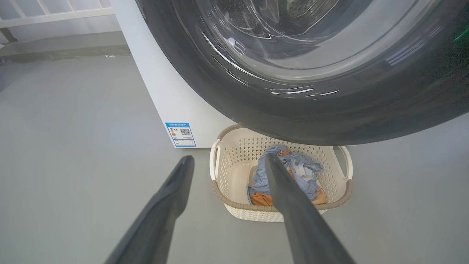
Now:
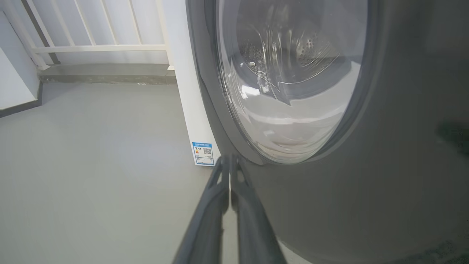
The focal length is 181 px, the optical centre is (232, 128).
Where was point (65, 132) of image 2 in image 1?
[27, 120]
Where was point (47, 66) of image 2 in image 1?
[1, 45]
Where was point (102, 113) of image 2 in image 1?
[67, 94]
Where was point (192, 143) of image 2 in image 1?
[166, 124]
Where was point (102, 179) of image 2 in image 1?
[69, 171]
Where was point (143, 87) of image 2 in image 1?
[114, 60]
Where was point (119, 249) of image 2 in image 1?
[93, 251]
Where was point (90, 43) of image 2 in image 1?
[43, 12]
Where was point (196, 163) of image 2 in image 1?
[175, 146]
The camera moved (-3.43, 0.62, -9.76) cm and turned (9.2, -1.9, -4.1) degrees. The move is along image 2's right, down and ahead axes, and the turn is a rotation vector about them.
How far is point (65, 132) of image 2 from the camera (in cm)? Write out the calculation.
Same point in image 1: (27, 120)
Lens distortion: too large to triangulate
Depth ≈ 87.1 cm
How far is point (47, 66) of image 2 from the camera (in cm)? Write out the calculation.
Same point in image 1: (1, 45)
Lens distortion: too large to triangulate
Depth ≈ 129.9 cm
